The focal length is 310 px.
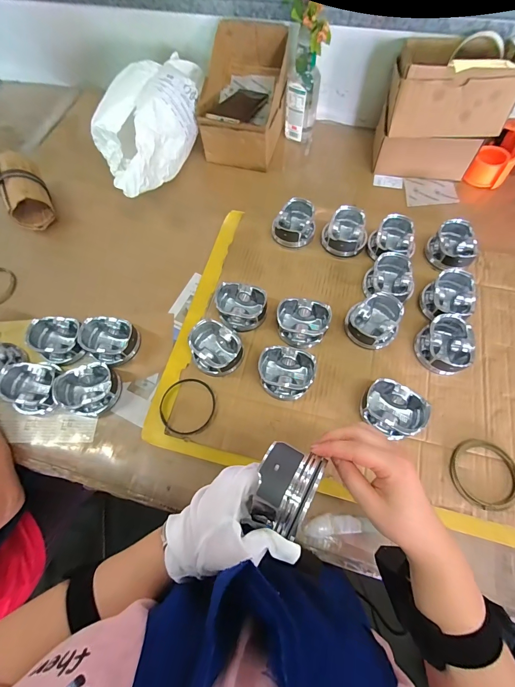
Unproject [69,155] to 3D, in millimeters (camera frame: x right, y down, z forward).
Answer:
(-460, -462, 765)

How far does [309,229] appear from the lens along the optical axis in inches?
23.57

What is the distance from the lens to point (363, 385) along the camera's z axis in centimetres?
49.8

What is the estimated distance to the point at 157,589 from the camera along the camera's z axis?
9.95 inches

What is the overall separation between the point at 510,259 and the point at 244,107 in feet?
2.119

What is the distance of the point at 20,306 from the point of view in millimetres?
601

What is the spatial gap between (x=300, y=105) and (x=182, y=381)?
62.4 cm

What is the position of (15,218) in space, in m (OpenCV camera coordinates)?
(-0.472, -0.244, 0.609)

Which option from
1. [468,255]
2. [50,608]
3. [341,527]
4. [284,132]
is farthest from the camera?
[284,132]

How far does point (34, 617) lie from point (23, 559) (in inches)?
18.67

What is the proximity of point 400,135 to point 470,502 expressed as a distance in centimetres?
64.3

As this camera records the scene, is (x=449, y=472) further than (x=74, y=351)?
No

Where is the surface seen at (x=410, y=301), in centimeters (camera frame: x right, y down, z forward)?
(27.1, -7.4, 55.1)

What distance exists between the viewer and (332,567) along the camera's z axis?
1.352 ft

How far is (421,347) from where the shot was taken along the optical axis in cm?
50.6

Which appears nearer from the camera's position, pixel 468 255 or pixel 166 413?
pixel 166 413

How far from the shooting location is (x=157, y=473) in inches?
18.30

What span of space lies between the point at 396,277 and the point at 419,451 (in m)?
0.293

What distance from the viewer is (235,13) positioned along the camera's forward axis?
0.628 meters

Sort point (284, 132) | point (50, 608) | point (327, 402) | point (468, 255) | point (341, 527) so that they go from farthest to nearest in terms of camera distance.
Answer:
point (284, 132), point (468, 255), point (327, 402), point (341, 527), point (50, 608)

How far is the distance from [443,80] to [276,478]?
2.220 feet

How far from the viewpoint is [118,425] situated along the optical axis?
499 mm
